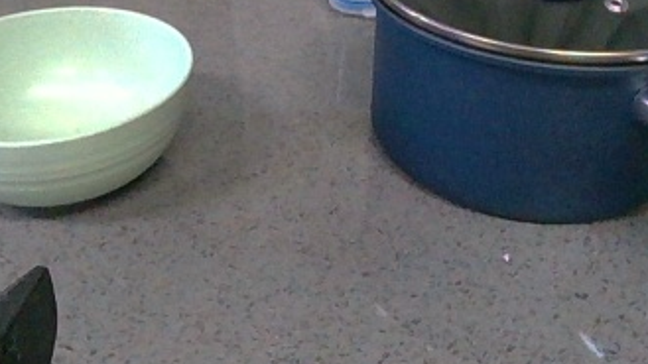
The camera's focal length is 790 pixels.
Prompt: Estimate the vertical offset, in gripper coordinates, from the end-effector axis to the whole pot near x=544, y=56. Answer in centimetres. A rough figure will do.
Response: Down by 6 cm

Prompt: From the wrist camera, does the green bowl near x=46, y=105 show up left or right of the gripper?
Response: Left

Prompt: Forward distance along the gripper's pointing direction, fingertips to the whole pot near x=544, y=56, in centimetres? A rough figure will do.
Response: 20 cm

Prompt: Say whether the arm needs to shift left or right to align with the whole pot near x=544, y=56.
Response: Right

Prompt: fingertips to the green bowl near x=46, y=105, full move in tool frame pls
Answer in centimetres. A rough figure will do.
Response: Left by 14 cm / down by 14 cm / forward by 29 cm

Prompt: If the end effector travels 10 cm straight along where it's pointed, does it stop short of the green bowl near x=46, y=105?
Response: Yes

